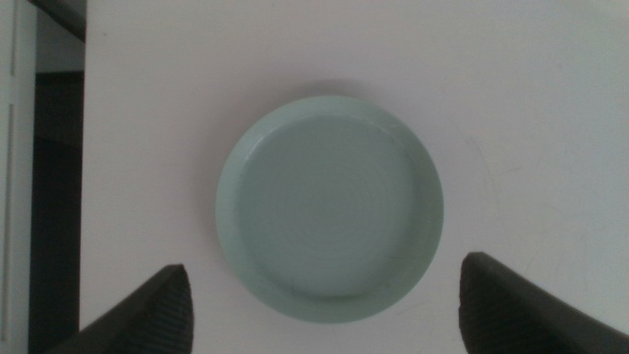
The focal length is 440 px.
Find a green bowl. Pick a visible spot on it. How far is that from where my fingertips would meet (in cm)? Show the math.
Where the fingertips would meet: at (329, 293), depth ≈ 11.9 cm
Green bowl: at (329, 207), depth ≈ 37.6 cm
Ahead = object depth - fingertip depth = 37.6 - 11.9 = 25.7 cm
Right of the fingertips ≈ 0.9 cm
Down from the fingertips ≈ -0.5 cm
Straight-line distance = √(ahead² + right² + down²) = √(25.7² + 0.9² + (-0.5)²) = 25.7 cm
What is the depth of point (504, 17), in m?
0.399
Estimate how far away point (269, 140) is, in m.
0.384
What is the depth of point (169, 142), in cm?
39.6
